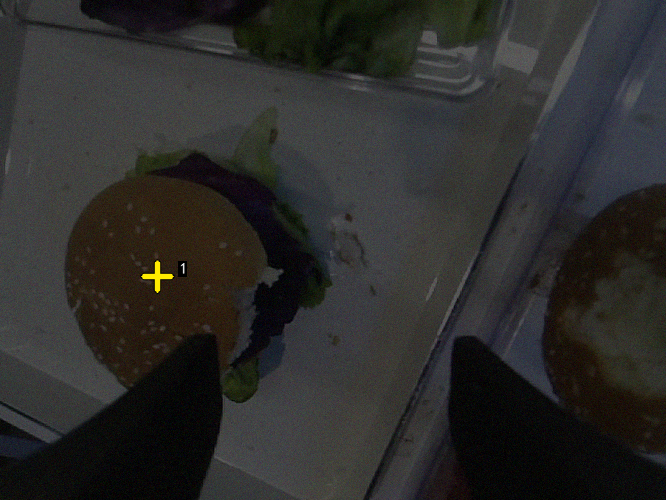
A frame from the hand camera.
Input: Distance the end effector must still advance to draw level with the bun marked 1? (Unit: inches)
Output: About 2.5 inches along the axis.
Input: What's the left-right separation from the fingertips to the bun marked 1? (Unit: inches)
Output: 2.5 inches to the left, approximately.
